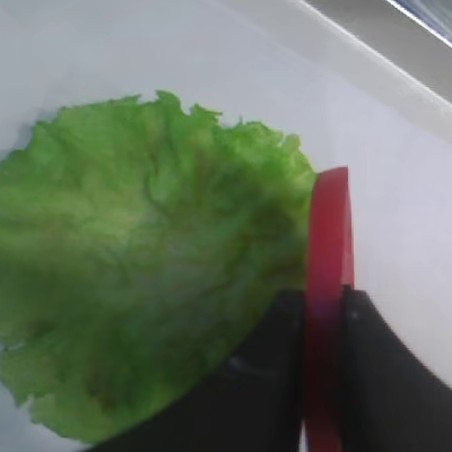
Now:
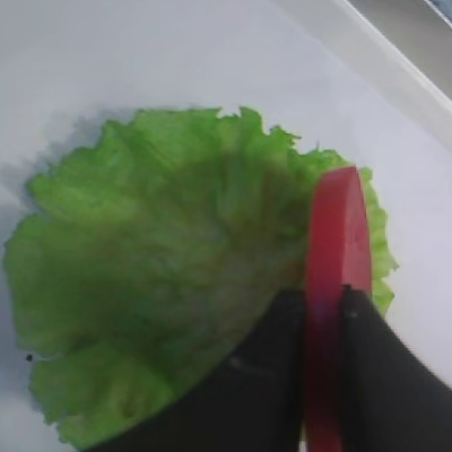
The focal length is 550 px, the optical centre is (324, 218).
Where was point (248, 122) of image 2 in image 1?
[167, 105]
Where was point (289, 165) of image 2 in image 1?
[216, 142]
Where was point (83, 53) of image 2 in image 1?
[14, 62]
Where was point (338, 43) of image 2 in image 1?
[261, 17]
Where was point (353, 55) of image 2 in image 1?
[278, 27]
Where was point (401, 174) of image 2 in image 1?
[344, 138]
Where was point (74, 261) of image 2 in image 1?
[22, 255]
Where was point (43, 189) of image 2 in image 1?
out of view
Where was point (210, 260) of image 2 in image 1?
[152, 241]
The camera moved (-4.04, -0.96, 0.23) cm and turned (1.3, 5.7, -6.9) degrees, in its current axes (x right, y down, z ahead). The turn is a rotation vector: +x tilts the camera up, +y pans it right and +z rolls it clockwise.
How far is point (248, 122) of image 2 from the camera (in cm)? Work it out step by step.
In image 1: (167, 105)
Lens distortion: small
Corrected for the turn = (167, 105) rotated by (-1.3, -5.7, 6.9) degrees = (122, 93)
Parallax in x = 122 - 248 = -126 px
Pixels from centre = 122 - 324 = -202 px
Depth = (focal length * move right - pixels from centre * move ahead) / parallax = (550 * (-4.04) - (-202) * 0.23) / (-126) = (-2222 - (-46.46)) / (-126) = -2175.54 / (-126) = 17.3 cm
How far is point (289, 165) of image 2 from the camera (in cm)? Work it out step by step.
In image 1: (216, 142)
Lens distortion: small
Corrected for the turn = (216, 142) rotated by (-1.3, -5.7, 6.9) degrees = (168, 137)
Parallax in x = 168 - 289 = -121 px
Pixels from centre = 168 - 324 = -156 px
Depth = (focal length * move right - pixels from centre * move ahead) / parallax = (550 * (-4.04) - (-156) * 0.23) / (-121) = (-2222 - (-35.88)) / (-121) = -2186.12 / (-121) = 18.1 cm
